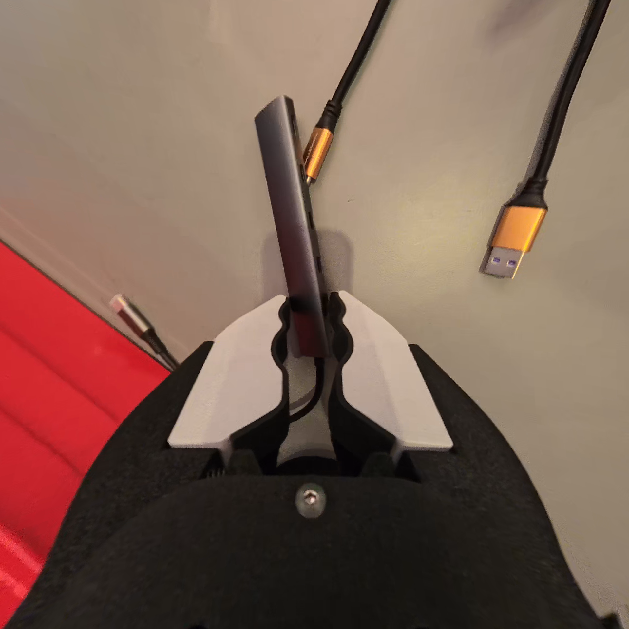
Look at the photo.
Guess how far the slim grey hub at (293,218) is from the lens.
Approximately 0.129 m.
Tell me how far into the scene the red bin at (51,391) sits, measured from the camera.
Its depth is about 0.120 m.
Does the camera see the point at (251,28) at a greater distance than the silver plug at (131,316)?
no
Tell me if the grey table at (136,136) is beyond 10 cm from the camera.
yes
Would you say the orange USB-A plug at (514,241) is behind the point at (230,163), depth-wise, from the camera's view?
no
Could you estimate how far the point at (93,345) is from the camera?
Somewhere near 0.157 m.
